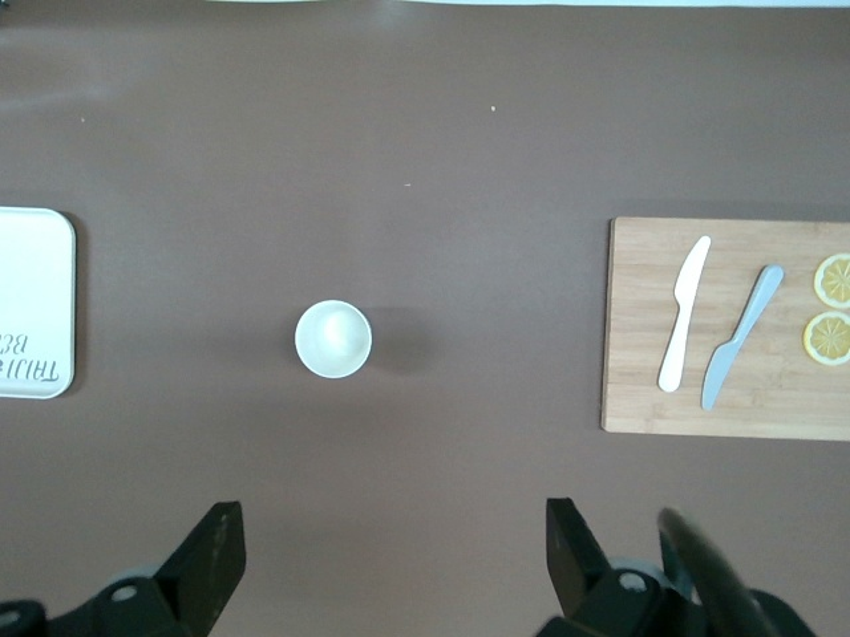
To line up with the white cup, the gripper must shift left.
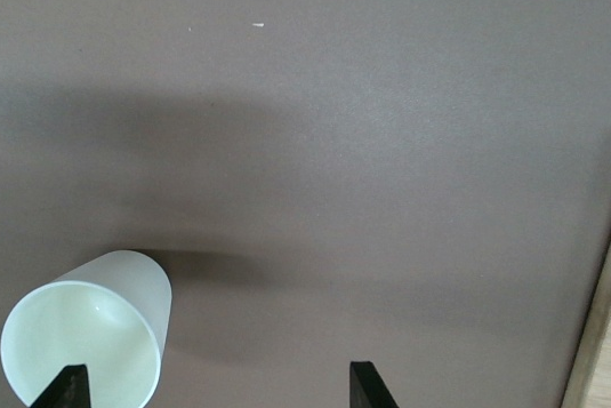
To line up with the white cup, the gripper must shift left.
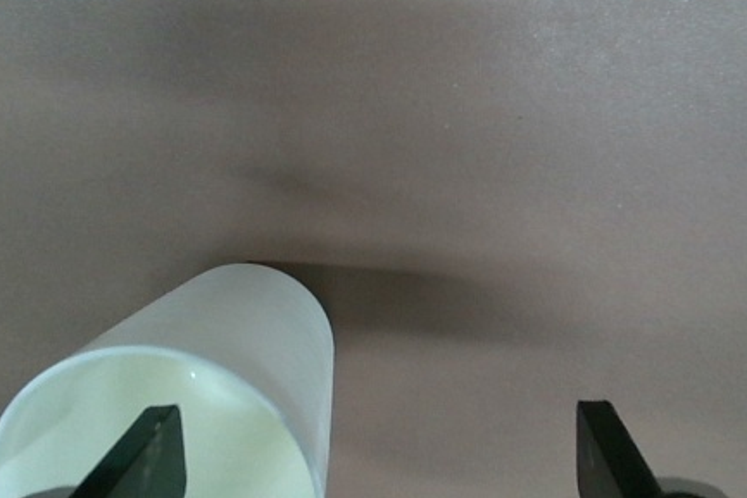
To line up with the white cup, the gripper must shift left.
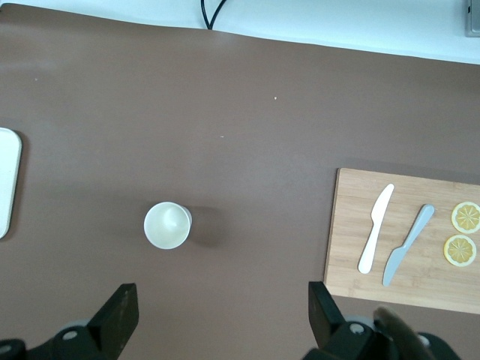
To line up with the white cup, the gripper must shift left.
